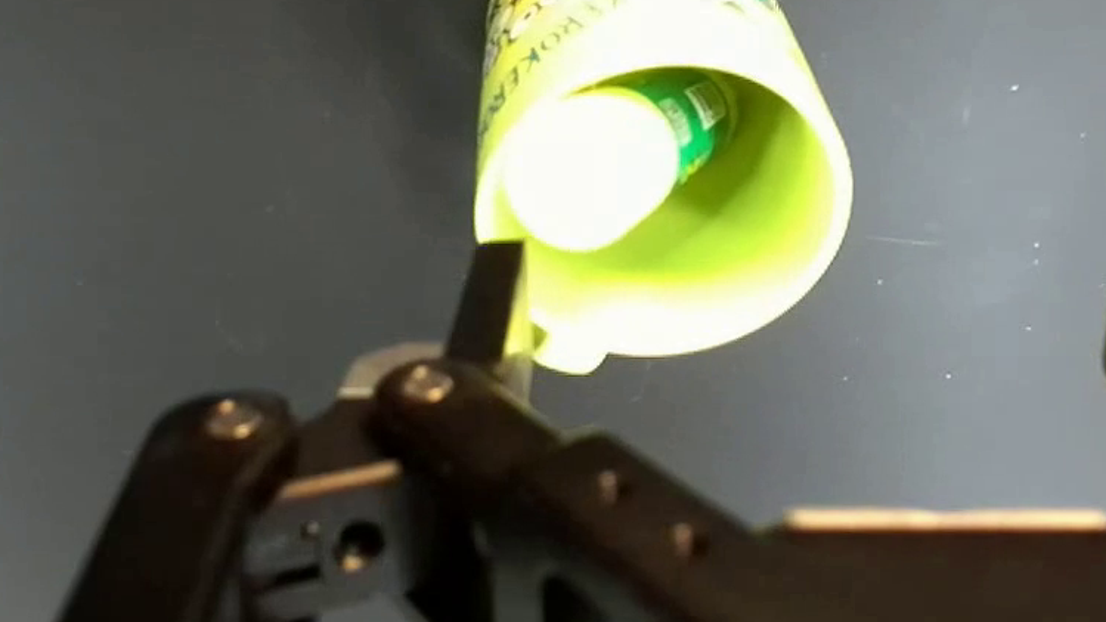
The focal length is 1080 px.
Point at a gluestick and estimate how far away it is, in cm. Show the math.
Pixel: (595, 169)
Opposite edges: (601, 84), (645, 219)
Apparent span = √((645 - 601)² + (219 - 84)²) = 142 px
Real span ≈ 3.0 cm
Depth = focal length · real span / apparent span = 1080 · 3.0 / 142 = 22.8 cm
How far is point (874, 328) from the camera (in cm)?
40.5
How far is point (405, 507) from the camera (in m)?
0.114
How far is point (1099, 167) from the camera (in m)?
0.369
